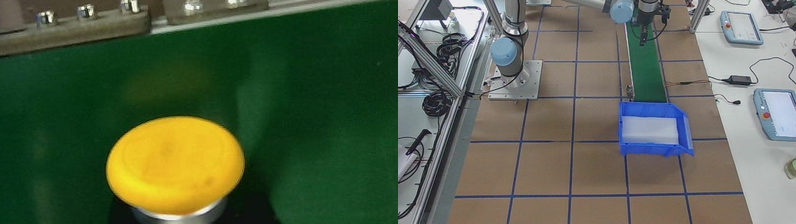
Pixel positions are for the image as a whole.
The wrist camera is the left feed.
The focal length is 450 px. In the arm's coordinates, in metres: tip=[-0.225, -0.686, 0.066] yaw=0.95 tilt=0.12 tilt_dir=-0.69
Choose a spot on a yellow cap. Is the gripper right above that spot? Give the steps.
Yellow cap: pixel (174, 161)
Going straight down, the gripper lands at: (179, 138)
Error right in the picture ~ -0.005 m
Error up in the picture ~ 0.031 m, ignoring height (the point only appears below the landing spot because of the viewpoint)
Picture right, in the arm's axes = (cos(yaw), sin(yaw)) = (cos(0.95), sin(0.95)) = (0.582, 0.813)
Picture up, in the arm's axes = (-sin(yaw), cos(yaw)) = (-0.813, 0.582)
Move = error right * picture right + error up * picture up = -0.005 * (0.582, 0.813) + 0.031 * (-0.813, 0.582) = (-0.028, 0.014) m
Target = tip + move = (-0.225, -0.686) + (-0.028, 0.014) = (-0.253, -0.672) m
Length of the move = sqrt((-0.028)**2 + 0.014**2) = 0.031 m
Lined up (within 0.02 m)? 0.031 >= 0.02, so no
